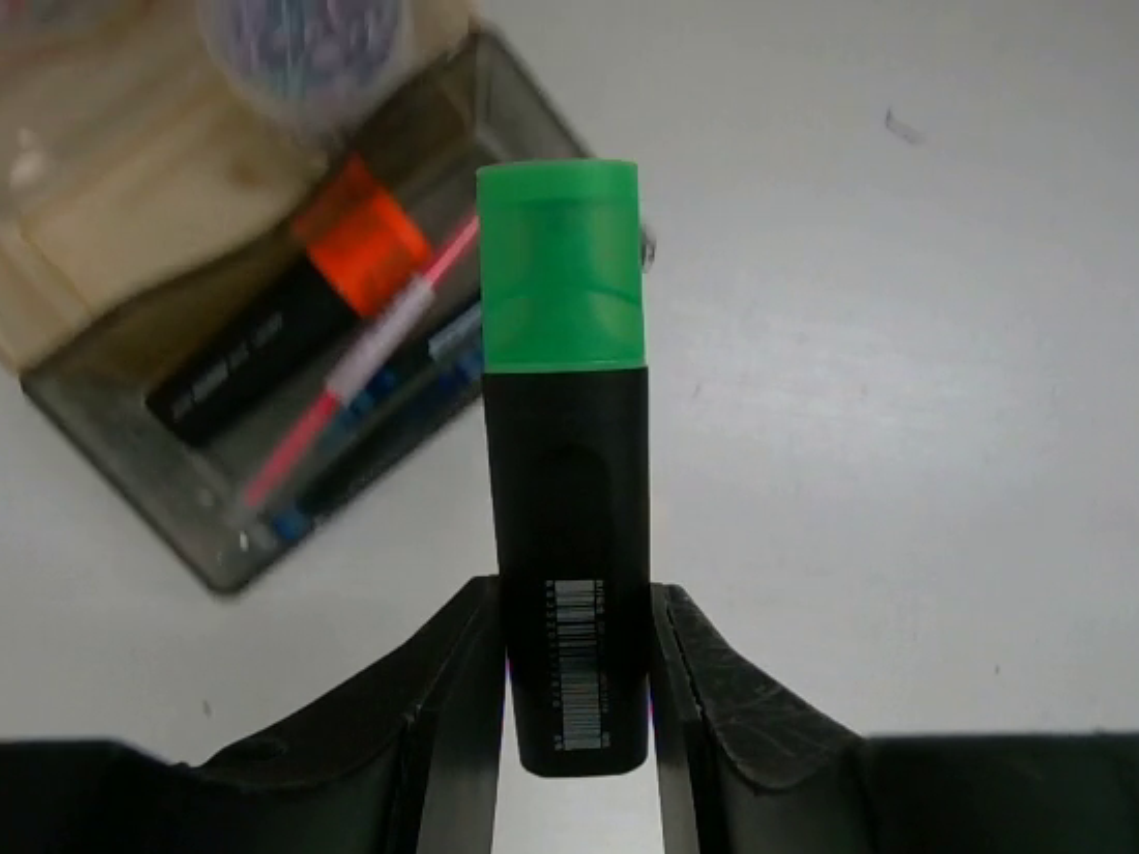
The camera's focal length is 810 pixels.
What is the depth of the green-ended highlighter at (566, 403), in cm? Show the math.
Physical size ≈ 9.8 cm
Endpoints: (559, 162), (577, 776)
Size in pixels = √((577 − 559)² + (776 − 162)²) = 614 px
Depth = focal length × physical size / size in pixels = 810 × 9.8 / 614 = 12.9 cm
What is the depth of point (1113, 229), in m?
0.31
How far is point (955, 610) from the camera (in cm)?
31.2
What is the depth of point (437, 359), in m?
0.28
